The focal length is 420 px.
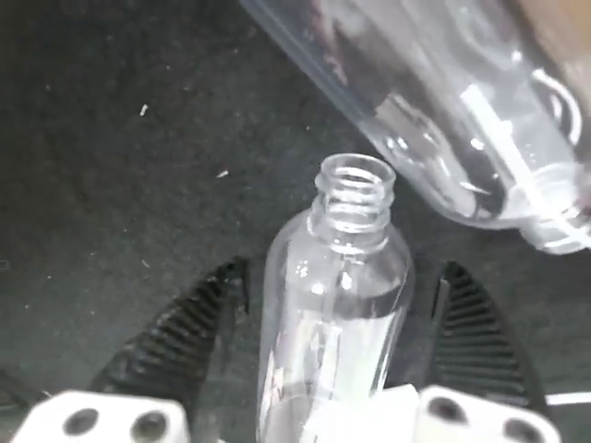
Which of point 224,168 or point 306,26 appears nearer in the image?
point 306,26

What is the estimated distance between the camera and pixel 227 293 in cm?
11.4

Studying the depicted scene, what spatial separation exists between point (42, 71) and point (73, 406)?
0.092m

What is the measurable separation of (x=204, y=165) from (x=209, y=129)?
0.039ft

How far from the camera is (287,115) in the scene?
0.393 ft

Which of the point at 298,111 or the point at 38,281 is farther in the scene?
the point at 38,281

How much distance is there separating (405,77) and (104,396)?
0.329 ft

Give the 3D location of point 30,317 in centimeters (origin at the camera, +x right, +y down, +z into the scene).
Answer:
(-10.3, 4.0, 16.7)

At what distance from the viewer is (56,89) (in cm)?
12.1

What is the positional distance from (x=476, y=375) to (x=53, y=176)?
0.434 feet

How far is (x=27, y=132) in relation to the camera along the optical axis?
12.8 cm

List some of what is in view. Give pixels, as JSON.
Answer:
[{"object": "capless clear bottle", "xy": [337, 287]}]

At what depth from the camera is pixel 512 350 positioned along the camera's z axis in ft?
0.298

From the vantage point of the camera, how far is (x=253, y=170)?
129 millimetres

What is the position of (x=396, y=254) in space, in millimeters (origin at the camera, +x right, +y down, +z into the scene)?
(34, 12, 131)

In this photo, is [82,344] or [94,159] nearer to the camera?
[94,159]

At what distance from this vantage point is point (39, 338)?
0.567 feet

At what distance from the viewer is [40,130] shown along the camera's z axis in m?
0.127
